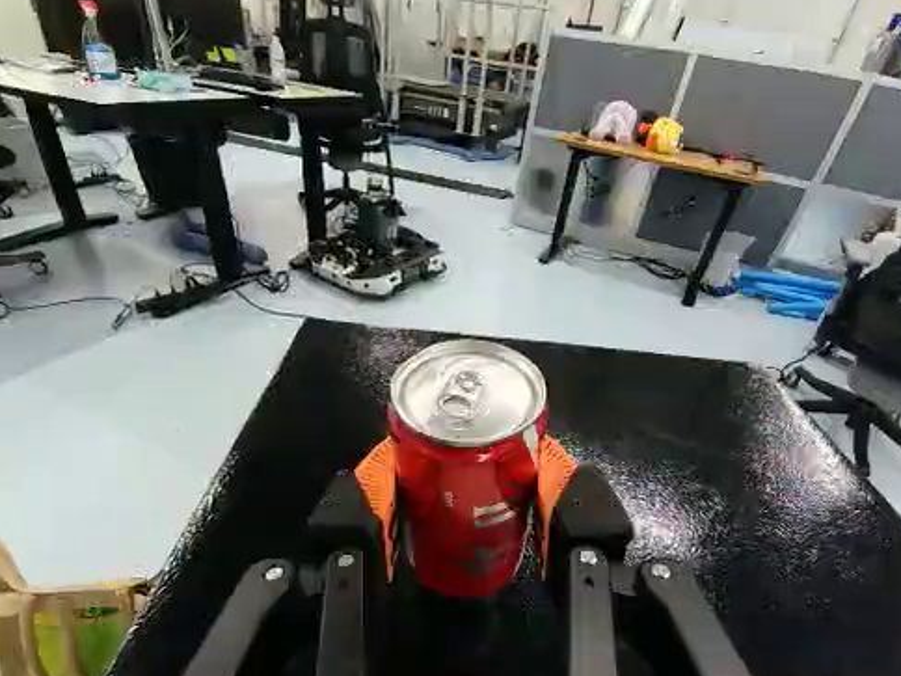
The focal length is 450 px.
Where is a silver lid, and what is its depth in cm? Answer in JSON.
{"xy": [468, 393], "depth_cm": 16.9}
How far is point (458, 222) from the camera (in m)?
3.25
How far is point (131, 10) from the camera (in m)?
1.57
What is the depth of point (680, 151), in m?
2.46
